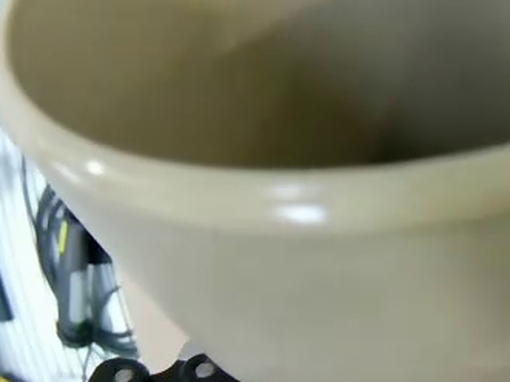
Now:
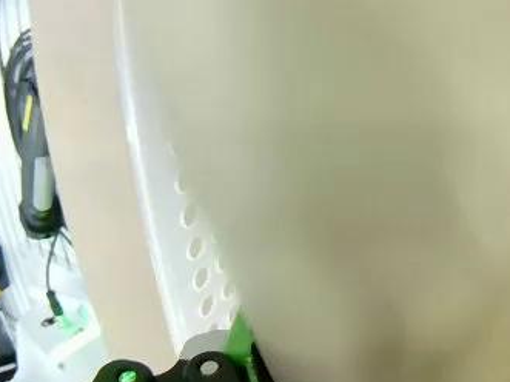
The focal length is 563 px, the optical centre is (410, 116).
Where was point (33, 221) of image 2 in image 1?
[69, 332]
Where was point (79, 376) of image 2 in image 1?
out of view
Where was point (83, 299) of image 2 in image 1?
out of view
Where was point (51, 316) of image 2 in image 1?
out of view
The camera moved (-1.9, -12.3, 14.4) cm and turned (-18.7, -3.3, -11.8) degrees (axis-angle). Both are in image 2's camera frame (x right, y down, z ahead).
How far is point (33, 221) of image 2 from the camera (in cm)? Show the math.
In image 1: (69, 332)
Lens distortion: too large to triangulate
Depth ≈ 47.3 cm
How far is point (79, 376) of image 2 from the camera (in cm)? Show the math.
In image 1: out of view, so can't triangulate
Depth ≈ 48.0 cm
